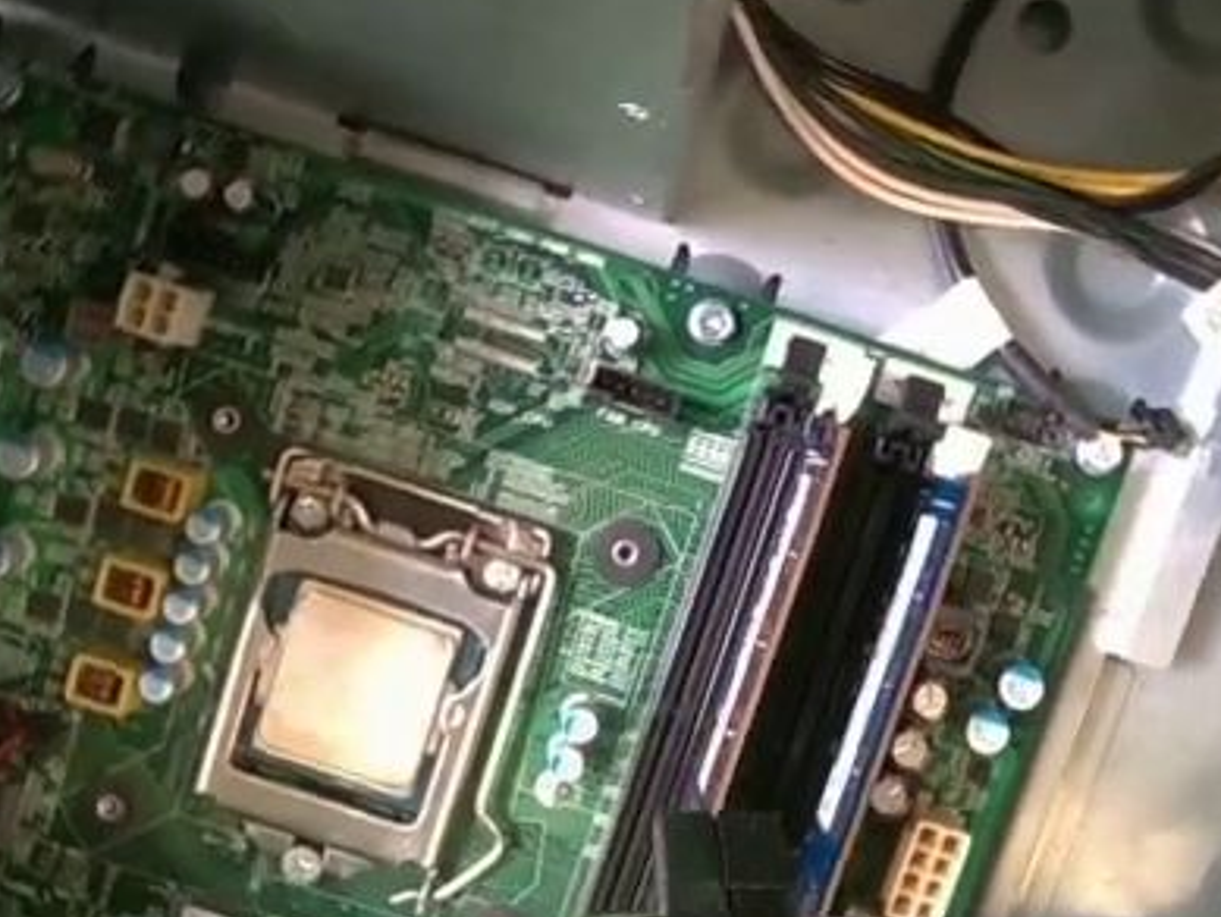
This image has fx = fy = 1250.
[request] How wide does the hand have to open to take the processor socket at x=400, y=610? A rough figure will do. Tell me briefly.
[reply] Somewhere near 52 mm.
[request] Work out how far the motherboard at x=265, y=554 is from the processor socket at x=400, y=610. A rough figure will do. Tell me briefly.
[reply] Close to 26 mm.
